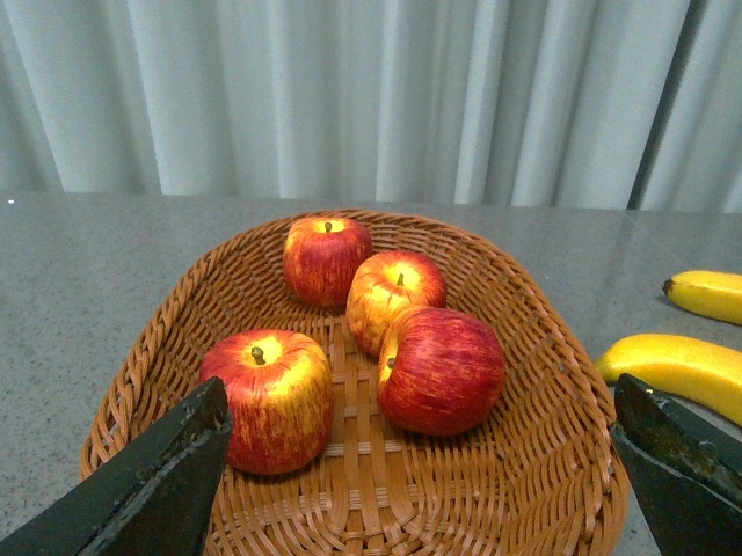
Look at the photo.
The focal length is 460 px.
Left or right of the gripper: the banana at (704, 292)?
right

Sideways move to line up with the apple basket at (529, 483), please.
6.8 cm to the right

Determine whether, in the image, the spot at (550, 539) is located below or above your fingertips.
below

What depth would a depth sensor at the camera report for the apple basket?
22.4 cm

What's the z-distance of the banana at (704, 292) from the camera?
39.5 cm

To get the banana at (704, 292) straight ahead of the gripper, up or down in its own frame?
down

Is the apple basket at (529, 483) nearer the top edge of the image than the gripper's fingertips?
no

